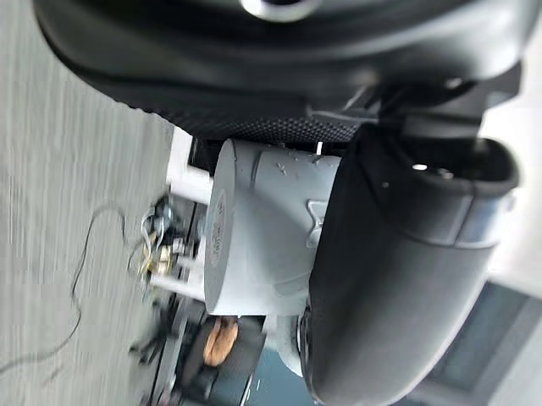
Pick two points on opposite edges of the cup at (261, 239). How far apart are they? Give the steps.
Actual size ≈ 5.6 cm
Opposite edges: (245, 316), (281, 148)
Size in pixels = √((281 − 245)² + (316 − 148)²) = 172 px
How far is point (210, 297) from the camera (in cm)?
9.0
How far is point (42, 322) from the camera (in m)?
1.027
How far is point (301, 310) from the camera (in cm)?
7.7
